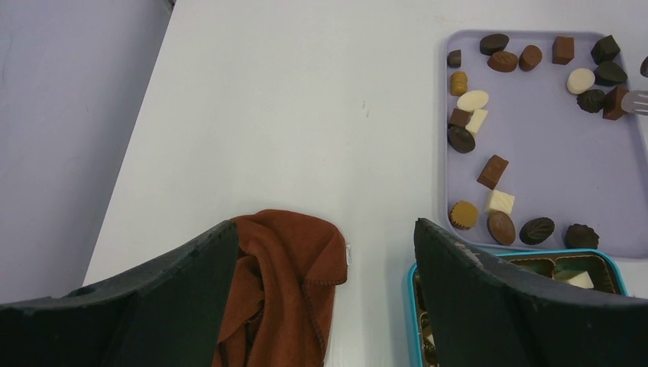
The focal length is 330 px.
The reddish-brown cloth @ (291, 263) is, relative to the gripper in this image, on the left.
Toward the reddish-brown cloth @ (291, 263), the purple tray @ (575, 179) must move in the image in this vertical direction: down.
Since the purple tray @ (575, 179) won't move, the reddish-brown cloth @ (291, 263) must go to the right in the image to meet it.
